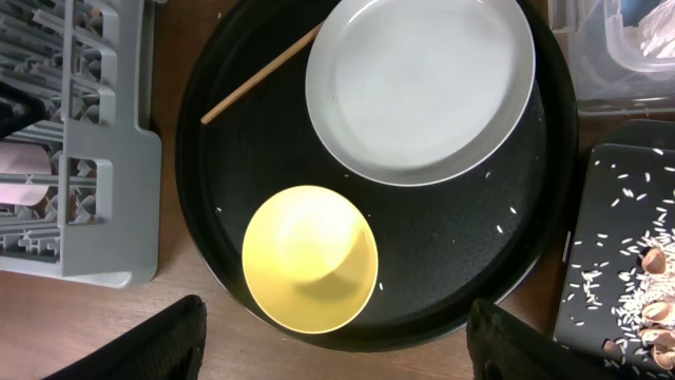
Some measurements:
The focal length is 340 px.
Question: Looking at the gripper camera image, is the yellow bowl at (310, 249) wider than 0.07 meters?
Answer: Yes

Question: Going by the image alone, is the yellow bowl at (310, 249) on the right or the left of the round tray at (454, 262)?
Answer: Left

